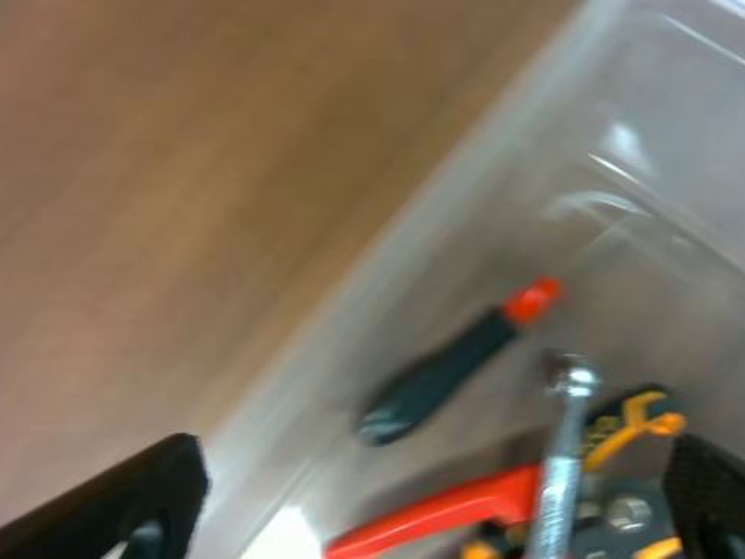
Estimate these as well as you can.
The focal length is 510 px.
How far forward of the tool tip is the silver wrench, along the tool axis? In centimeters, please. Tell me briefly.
9.0 centimetres forward.
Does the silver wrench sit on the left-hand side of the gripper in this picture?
no
